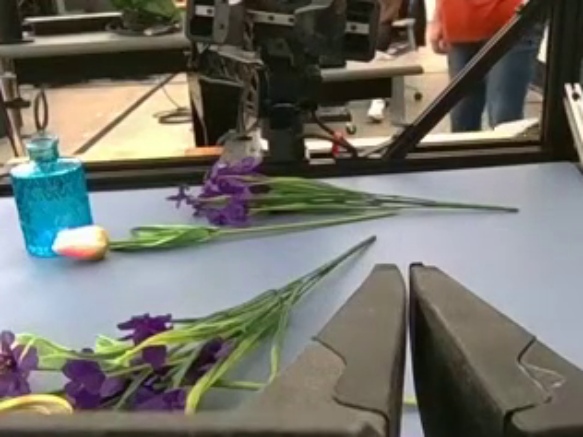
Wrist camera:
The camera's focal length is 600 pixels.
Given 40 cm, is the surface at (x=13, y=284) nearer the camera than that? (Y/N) N
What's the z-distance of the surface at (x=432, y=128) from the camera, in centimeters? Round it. ~77 cm
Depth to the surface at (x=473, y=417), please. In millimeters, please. ~67 mm
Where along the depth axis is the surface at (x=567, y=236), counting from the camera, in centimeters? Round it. ~55 cm
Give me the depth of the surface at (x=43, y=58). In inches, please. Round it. ~42 in
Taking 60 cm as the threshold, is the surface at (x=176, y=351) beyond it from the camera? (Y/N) N
